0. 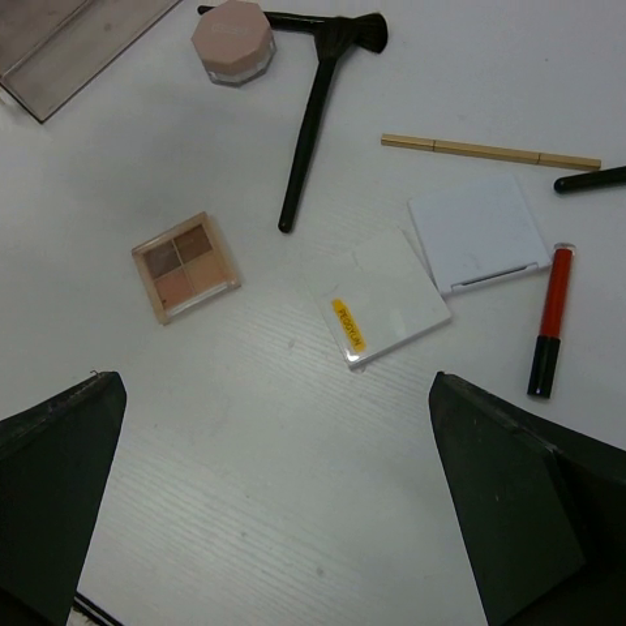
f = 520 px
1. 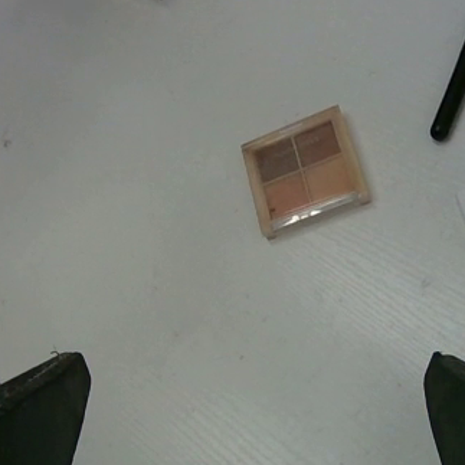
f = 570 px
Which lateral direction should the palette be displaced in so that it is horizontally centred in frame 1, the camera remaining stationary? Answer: left
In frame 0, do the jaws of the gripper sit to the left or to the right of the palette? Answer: right
